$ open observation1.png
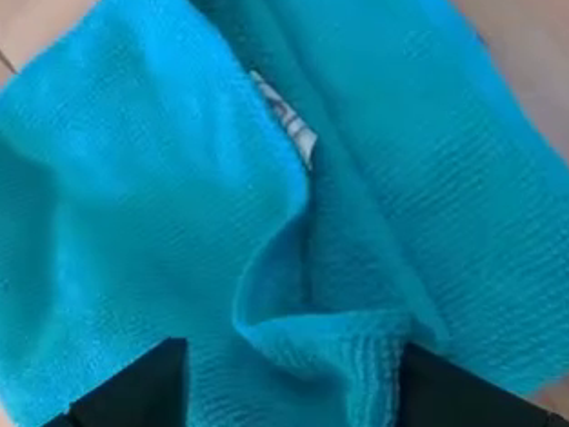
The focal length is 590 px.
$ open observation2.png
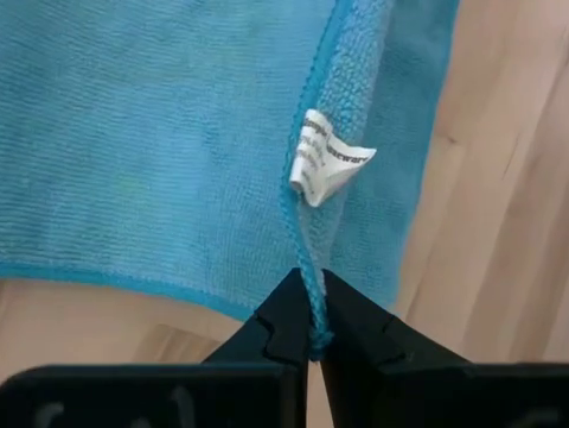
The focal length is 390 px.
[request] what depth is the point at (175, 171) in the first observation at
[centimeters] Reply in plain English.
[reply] The estimated depth of the point at (175, 171) in the first observation from the camera is 14.8 cm.
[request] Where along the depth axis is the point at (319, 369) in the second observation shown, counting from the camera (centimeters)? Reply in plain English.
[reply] The range from the camera to the point at (319, 369) in the second observation shown is 19.3 cm.
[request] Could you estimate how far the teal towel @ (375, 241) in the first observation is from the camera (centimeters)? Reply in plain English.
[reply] Looking through the camera, the teal towel @ (375, 241) in the first observation is about 13.0 cm away.
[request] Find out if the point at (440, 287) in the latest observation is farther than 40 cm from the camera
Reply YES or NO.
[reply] NO
